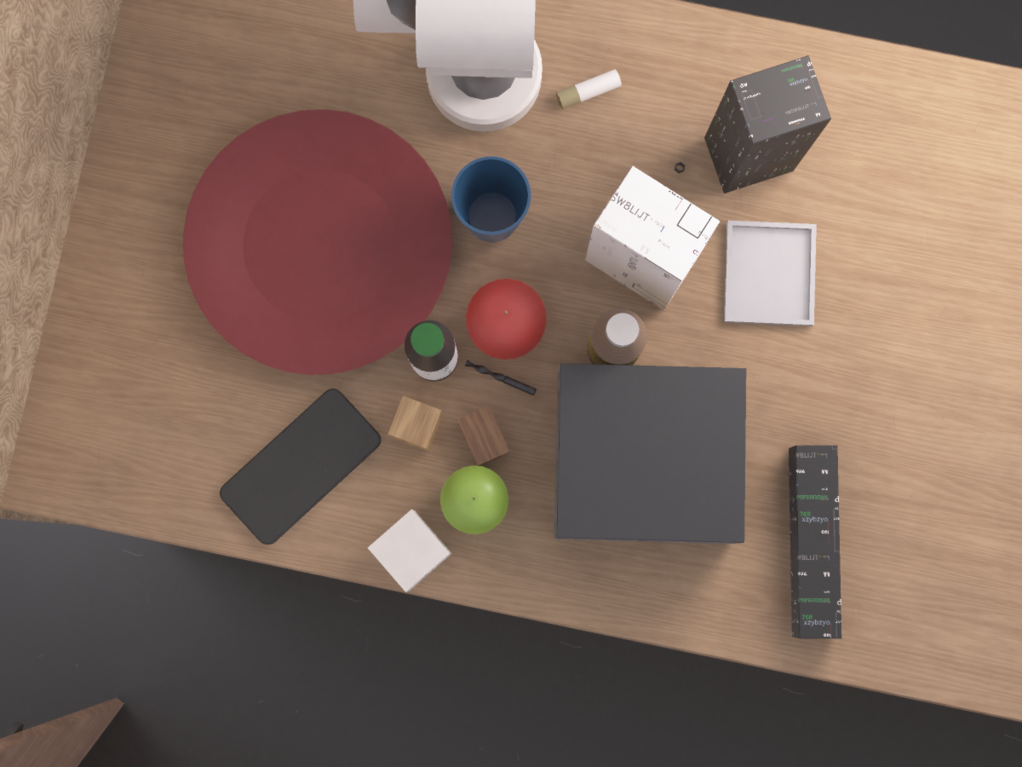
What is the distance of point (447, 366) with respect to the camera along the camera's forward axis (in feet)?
5.057

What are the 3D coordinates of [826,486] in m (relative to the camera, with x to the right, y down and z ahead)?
(0.306, 0.100, 1.565)

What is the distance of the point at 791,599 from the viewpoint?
159.2 cm

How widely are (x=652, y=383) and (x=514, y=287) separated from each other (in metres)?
0.165

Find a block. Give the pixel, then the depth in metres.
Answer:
[483,435], 1.588 metres

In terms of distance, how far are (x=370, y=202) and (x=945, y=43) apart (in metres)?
1.173

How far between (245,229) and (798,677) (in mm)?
1135

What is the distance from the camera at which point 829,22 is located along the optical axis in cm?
243.3

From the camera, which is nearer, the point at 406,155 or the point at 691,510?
the point at 691,510

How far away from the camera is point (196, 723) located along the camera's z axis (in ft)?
7.617

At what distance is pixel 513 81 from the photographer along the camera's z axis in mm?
1612

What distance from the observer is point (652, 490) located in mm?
1511

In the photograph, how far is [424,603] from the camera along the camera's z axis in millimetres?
2340

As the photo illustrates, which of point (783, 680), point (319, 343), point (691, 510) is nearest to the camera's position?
point (691, 510)

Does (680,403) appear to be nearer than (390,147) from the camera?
Yes

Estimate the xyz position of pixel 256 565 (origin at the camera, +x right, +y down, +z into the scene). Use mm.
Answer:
(-370, 264, 2346)

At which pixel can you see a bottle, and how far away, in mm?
(431, 350), 1479 mm

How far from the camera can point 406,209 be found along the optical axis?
1.628 m

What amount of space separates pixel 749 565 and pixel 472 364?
1.114 feet
